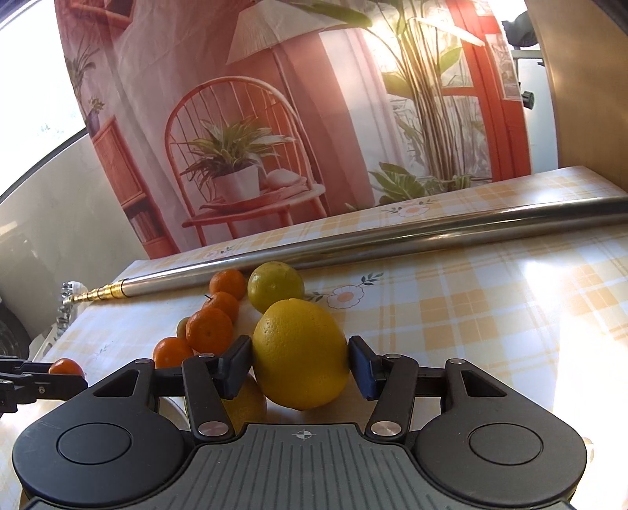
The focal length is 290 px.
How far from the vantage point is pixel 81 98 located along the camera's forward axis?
2.259 feet

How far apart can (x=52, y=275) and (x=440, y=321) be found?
60.46 inches

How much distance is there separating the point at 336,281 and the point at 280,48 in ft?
1.807

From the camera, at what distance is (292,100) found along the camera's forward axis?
0.573 meters

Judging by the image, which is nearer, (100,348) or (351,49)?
(100,348)

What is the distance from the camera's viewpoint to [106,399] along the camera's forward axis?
0.060 m

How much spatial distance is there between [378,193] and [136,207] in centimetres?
79.2

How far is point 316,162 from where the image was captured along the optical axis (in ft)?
2.143

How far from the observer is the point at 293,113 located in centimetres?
59.2

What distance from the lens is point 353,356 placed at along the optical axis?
0.122 m

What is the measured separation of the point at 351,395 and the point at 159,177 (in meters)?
0.872

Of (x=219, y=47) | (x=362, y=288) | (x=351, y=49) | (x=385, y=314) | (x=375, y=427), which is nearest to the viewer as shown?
(x=375, y=427)

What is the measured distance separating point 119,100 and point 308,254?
2.823 feet

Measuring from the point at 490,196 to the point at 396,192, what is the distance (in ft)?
1.131

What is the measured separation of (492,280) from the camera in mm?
188

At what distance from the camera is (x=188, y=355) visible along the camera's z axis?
8.34 inches

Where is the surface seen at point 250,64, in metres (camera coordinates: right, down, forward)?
(-0.113, -0.476, 0.534)

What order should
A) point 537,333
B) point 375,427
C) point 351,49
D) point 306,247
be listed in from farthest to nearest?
point 351,49 > point 306,247 > point 537,333 > point 375,427

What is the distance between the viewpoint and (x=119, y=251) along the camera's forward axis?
117.3 centimetres

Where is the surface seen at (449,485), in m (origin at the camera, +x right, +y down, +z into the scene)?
(0.027, 0.038, 0.038)

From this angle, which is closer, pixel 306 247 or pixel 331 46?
pixel 306 247

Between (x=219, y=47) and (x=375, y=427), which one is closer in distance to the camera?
(x=375, y=427)

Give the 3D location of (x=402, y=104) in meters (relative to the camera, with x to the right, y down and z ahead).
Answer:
(0.209, -0.351, 0.507)
